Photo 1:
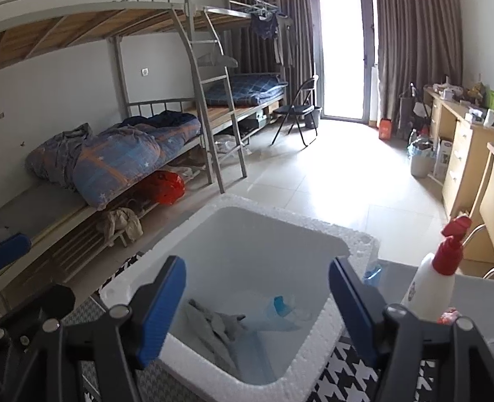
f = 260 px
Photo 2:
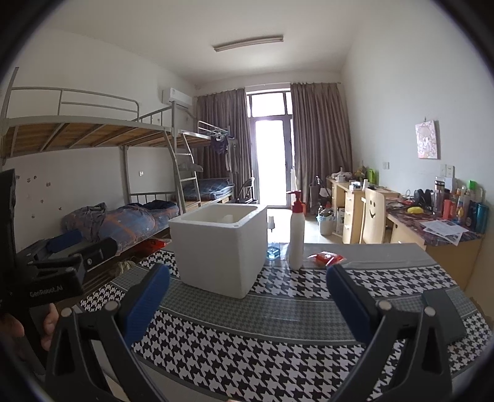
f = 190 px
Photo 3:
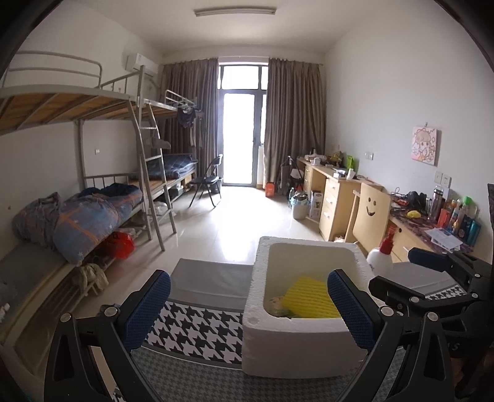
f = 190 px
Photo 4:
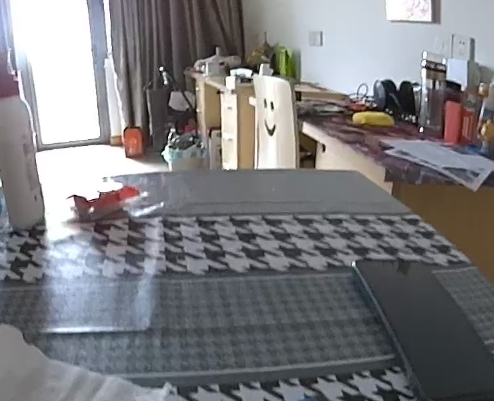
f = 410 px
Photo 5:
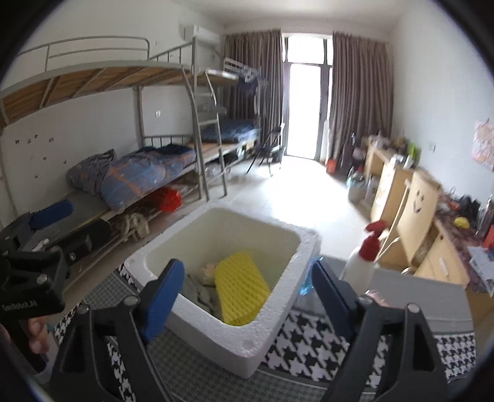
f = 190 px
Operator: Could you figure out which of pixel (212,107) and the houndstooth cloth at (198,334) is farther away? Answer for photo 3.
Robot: It would be pixel (212,107).
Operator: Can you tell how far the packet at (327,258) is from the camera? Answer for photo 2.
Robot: Depth: 0.45 m.
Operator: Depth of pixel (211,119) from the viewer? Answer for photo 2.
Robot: I'd say 3.85 m.
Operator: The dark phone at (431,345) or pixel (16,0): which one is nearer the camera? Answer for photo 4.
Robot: The dark phone at (431,345).
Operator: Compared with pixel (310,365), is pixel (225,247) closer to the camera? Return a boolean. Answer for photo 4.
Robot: false
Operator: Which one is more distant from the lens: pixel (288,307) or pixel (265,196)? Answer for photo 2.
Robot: Pixel (265,196) is the more distant one.
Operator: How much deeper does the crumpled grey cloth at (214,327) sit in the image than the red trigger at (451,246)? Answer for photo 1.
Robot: 0.07 m.
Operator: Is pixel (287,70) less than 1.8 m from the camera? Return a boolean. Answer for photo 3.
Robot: false
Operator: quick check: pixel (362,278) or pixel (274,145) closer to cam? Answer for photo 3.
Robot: Should be pixel (362,278).
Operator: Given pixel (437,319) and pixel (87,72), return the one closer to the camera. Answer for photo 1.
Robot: Pixel (437,319) is nearer.
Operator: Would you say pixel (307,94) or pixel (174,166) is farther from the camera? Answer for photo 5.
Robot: Pixel (307,94), I'd say.
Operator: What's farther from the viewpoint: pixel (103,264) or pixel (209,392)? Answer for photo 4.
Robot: The farther one is pixel (103,264).
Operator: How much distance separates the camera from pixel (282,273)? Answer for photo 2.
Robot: Roughly 0.45 m from the viewpoint.
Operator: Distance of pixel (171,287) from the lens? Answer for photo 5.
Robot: Roughly 0.09 m from the viewpoint.
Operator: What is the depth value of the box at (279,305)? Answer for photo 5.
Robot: About 0.14 m.
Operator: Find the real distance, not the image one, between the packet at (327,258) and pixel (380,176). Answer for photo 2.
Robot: It's about 2.24 m.
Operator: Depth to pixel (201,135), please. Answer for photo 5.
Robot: I'd estimate 2.97 m.
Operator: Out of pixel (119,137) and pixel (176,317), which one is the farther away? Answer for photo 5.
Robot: I think pixel (119,137).
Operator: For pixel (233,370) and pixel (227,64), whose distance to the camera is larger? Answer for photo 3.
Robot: The more distant is pixel (227,64).
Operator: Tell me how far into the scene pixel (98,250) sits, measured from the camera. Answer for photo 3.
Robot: About 1.31 m.
